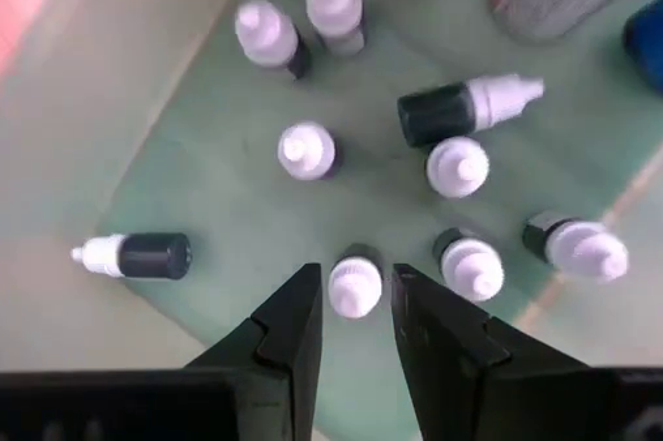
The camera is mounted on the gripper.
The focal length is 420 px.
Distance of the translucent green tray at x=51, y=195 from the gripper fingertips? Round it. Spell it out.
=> sixteen centimetres
